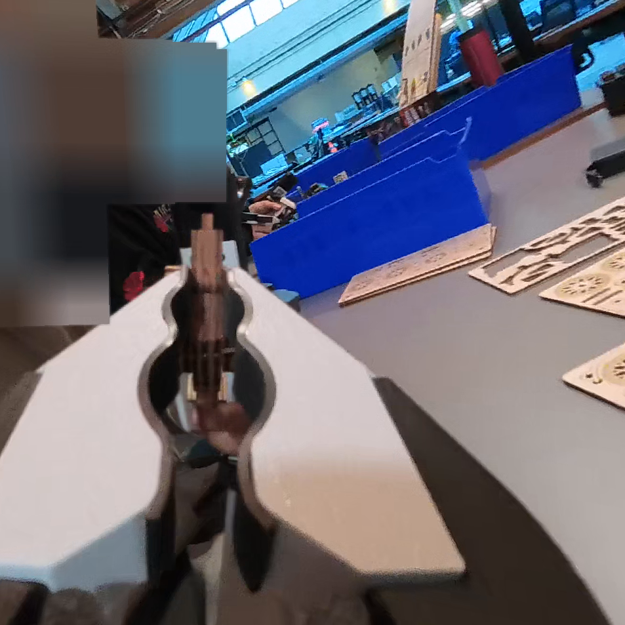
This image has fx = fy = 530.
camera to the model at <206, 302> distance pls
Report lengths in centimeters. Approximately 13.3 cm.
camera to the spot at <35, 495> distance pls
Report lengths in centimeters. Approximately 6.5 cm.
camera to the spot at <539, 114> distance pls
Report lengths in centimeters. Approximately 101.2 cm.
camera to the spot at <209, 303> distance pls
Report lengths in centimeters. Approximately 13.3 cm.
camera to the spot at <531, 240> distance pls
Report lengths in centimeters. Approximately 54.1 cm.
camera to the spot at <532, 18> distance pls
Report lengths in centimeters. Approximately 488.9 cm.
